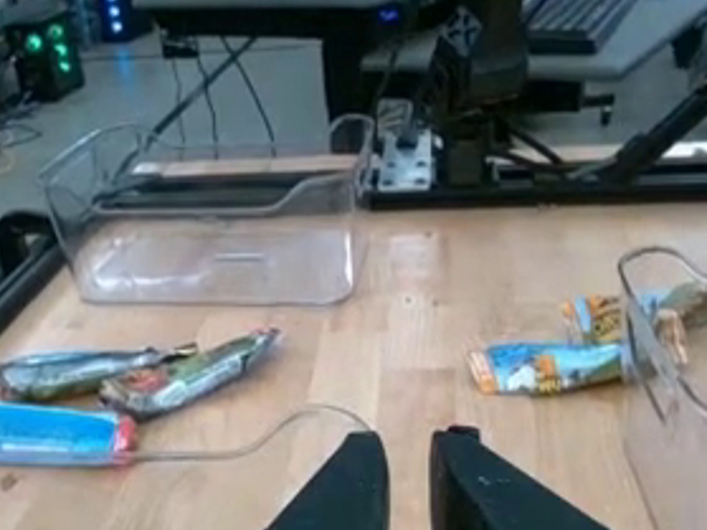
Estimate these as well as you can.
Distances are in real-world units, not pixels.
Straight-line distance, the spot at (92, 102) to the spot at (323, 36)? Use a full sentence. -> The straight-line distance between the spot at (92, 102) and the spot at (323, 36) is 343.3 centimetres.
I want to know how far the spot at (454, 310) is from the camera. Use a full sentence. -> The spot at (454, 310) lies at roughly 62.5 centimetres from the camera.
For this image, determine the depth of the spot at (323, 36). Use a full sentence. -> The spot at (323, 36) lies at roughly 117.9 centimetres from the camera.
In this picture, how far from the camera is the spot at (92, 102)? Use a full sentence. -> The spot at (92, 102) is at a depth of 430.1 centimetres.
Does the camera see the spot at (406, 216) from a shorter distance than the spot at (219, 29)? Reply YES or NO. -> YES
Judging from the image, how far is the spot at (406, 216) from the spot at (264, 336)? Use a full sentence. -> The straight-line distance between the spot at (406, 216) and the spot at (264, 336) is 27.7 centimetres.
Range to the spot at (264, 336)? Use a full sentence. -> The spot at (264, 336) has a depth from the camera of 56.4 centimetres.
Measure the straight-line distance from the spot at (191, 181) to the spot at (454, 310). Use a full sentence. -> The segment joining the spot at (191, 181) and the spot at (454, 310) has a length of 38.3 centimetres.
